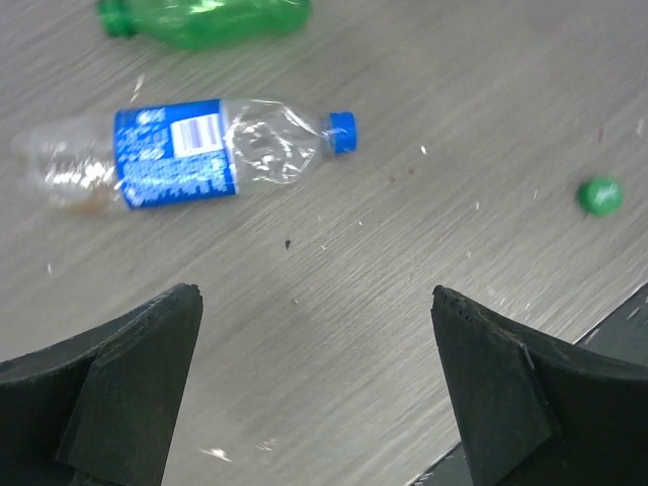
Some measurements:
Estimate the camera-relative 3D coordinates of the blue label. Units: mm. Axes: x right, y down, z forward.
(-105, -60, 273)
